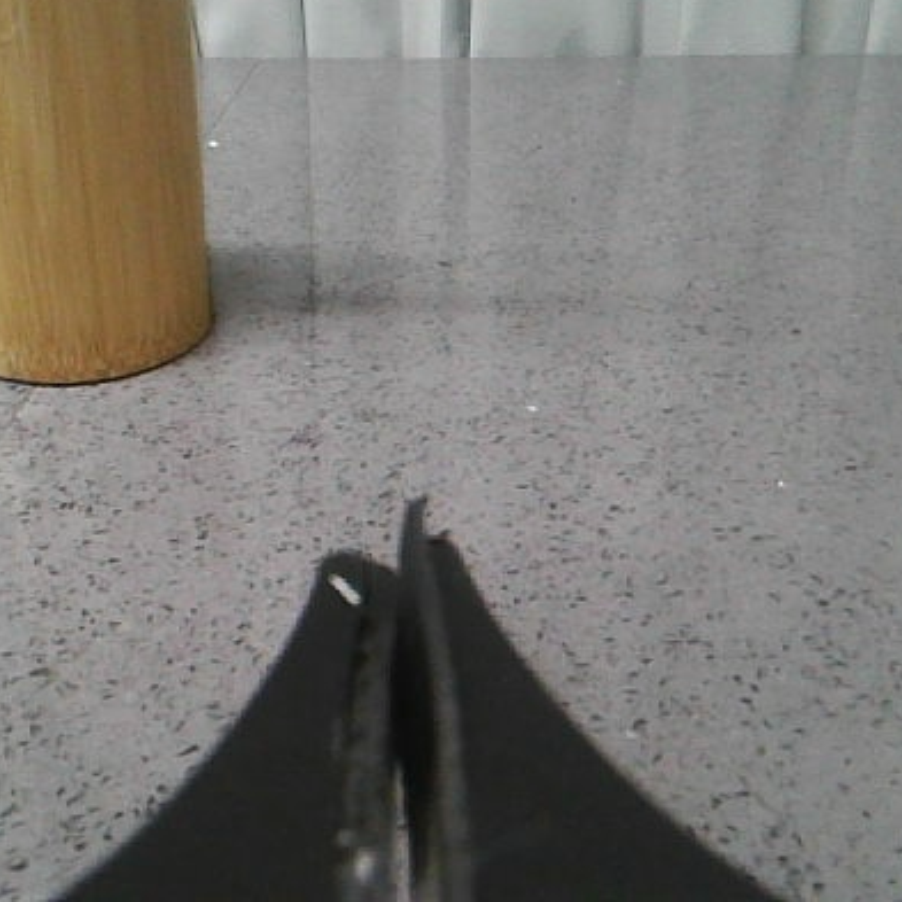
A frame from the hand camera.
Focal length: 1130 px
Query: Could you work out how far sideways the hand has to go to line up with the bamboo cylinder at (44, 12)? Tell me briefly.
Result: Roughly 0.090 meters left.
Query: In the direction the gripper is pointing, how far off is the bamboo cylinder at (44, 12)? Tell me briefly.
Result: 0.207 meters from the fingertips.
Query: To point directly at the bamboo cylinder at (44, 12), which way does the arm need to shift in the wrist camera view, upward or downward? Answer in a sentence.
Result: Go up to aim at the bamboo cylinder at (44, 12).
